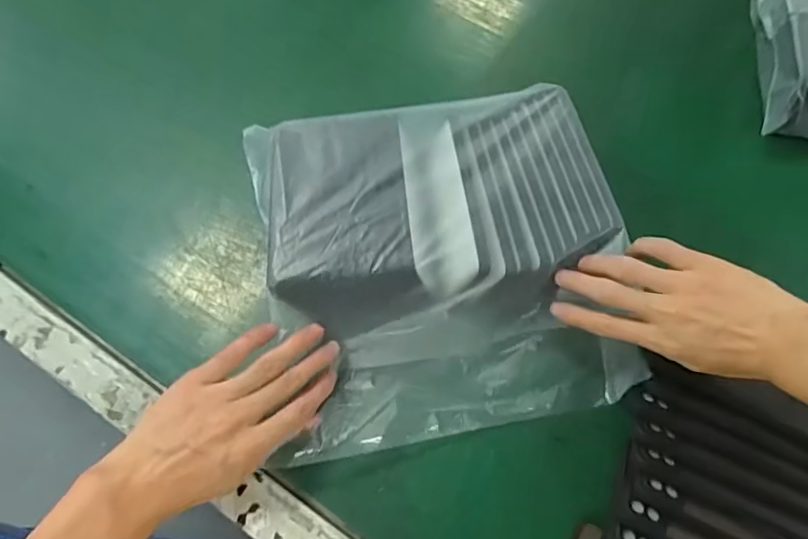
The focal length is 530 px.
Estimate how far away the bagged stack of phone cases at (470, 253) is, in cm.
47.6
